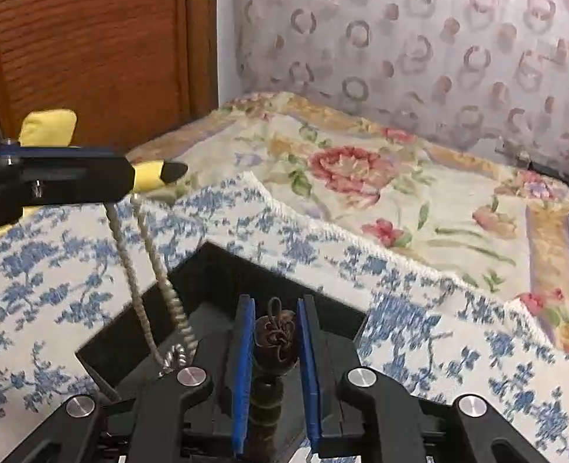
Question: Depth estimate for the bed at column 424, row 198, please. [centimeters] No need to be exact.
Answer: 94 cm, roughly.

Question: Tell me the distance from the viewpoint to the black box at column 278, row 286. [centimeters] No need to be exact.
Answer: Depth: 24 cm.

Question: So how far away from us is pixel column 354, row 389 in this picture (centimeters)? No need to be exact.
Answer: Roughly 8 cm from the viewpoint.

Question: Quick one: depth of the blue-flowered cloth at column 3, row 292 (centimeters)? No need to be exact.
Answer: Estimated at 27 cm.

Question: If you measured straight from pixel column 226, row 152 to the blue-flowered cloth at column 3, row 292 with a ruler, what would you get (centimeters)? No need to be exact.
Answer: Just about 81 cm.

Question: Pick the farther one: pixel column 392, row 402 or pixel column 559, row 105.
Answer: Looks like pixel column 559, row 105.

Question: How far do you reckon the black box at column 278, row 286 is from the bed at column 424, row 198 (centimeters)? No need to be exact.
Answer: About 81 cm.

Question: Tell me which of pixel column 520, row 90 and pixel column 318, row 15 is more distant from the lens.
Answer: Probably pixel column 318, row 15.

